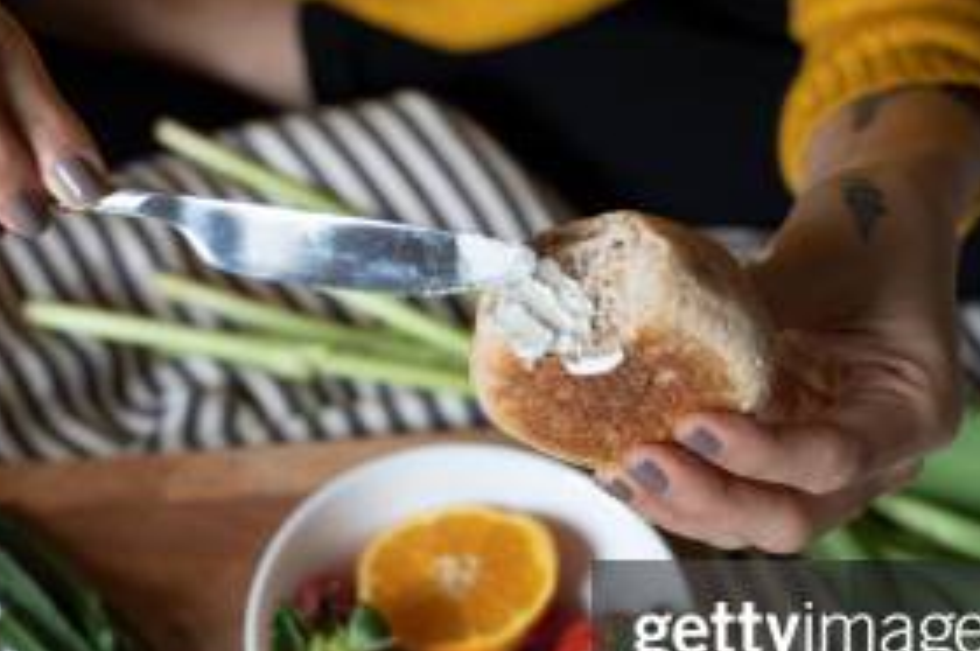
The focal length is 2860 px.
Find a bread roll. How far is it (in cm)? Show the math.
Location: (621, 337)
Edge pixels: (474, 379), (757, 299)
Span in pixels = √((757 - 474)² + (379 - 299)²) = 294 px
Actual span ≈ 8.6 cm
Depth = focal length · actual span / span in pixels = 2860 · 8.6 / 294 = 83.7 cm
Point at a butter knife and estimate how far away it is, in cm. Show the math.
Location: (323, 246)
Edge pixels: (82, 211), (530, 271)
Span in pixels = √((530 - 82)² + (271 - 211)²) = 452 px
Actual span ≈ 13.0 cm
Depth = focal length · actual span / span in pixels = 2860 · 13.0 / 452 = 82.3 cm
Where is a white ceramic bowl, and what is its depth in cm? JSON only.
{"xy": [383, 509], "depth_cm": 101.0}
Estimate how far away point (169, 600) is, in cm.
101.2
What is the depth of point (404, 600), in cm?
97.3
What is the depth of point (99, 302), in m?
1.127
